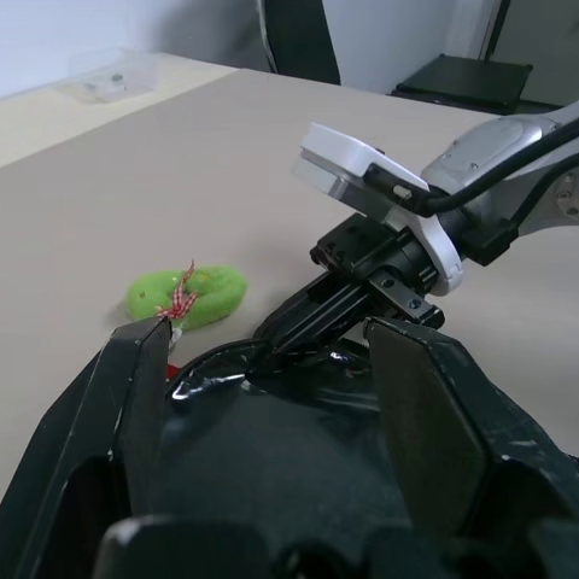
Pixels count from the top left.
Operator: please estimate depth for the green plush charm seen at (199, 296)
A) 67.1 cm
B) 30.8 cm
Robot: B
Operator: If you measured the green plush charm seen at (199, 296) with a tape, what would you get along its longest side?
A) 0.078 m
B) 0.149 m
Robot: A
